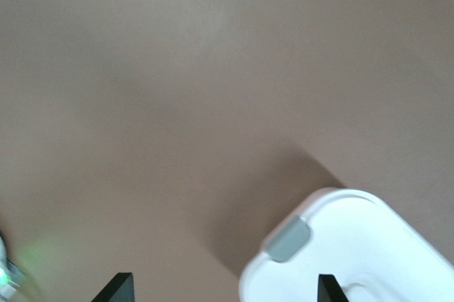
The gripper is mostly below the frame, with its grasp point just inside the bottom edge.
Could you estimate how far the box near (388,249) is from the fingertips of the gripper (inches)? Approx. 11.9 inches.
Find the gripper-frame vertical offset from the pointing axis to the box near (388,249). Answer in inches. Down 2.2 inches.
